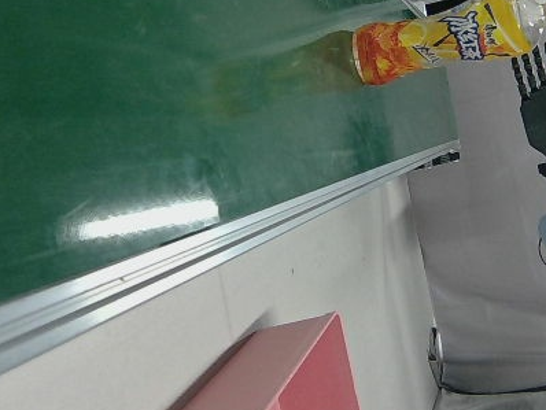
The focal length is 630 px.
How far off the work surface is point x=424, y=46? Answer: 6.8 cm
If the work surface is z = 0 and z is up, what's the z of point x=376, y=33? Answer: 2.2 cm
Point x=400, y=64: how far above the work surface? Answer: 4.0 cm
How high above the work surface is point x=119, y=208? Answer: 0.0 cm
